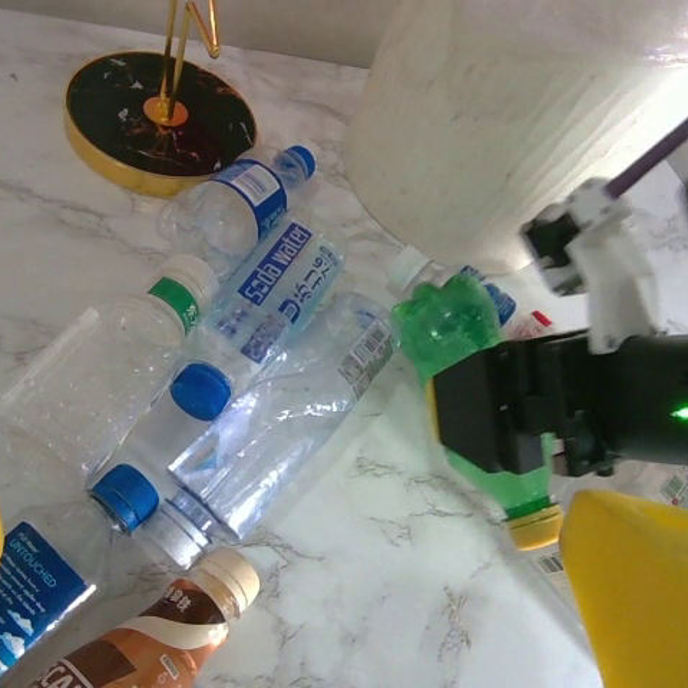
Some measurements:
Imagine showing someone this image flipped left-to-right; which object would they see farther right, the green bottle located at <446, 321> or the blue-capped bottle located at <26, 588>?
the blue-capped bottle
Camera's-eye view: which sideways move, right or left, would carry the gripper clear of the green bottle located at <446, 321>?
left
If a horizontal line sweeps down the photo from its top edge, which would it touch first, the blue-capped bottle located at <26, 588> or the green bottle located at <446, 321>?
the green bottle
Starting a slow upward pan at the bottom of the picture, which would a viewer see before the other: the green bottle located at <446, 321> or the blue-capped bottle located at <26, 588>?
the blue-capped bottle
